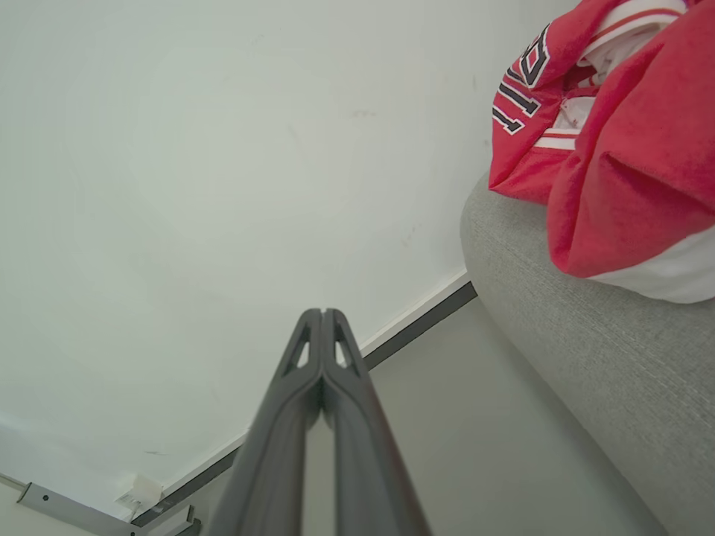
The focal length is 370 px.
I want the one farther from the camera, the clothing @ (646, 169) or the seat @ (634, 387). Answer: The seat
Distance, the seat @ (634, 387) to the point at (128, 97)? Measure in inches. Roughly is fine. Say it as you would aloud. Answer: Twenty-six inches
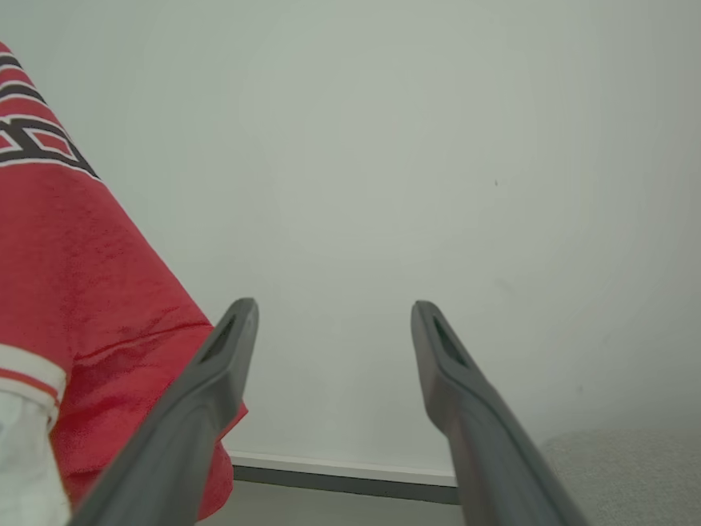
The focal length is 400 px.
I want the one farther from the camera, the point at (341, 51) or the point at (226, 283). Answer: The point at (226, 283)
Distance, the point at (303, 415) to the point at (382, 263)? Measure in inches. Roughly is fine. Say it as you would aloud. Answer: Fourteen inches
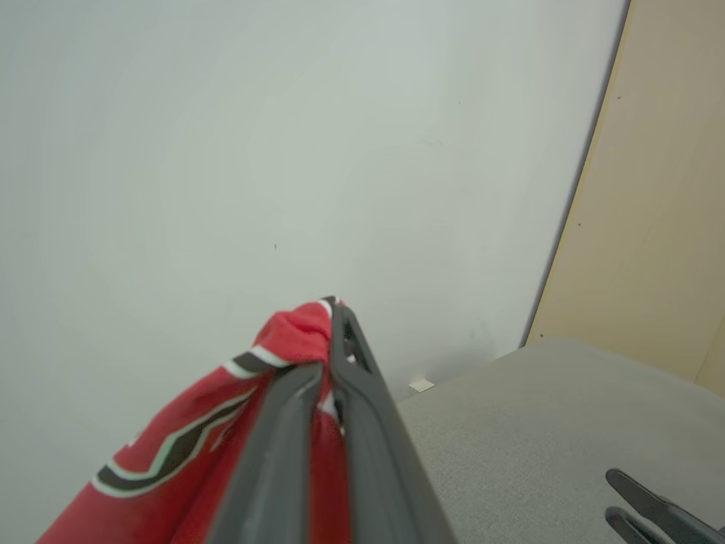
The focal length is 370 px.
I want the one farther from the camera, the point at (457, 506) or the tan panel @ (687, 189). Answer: The tan panel @ (687, 189)
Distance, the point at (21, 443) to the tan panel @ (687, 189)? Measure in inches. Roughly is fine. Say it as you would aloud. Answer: Seventy-two inches
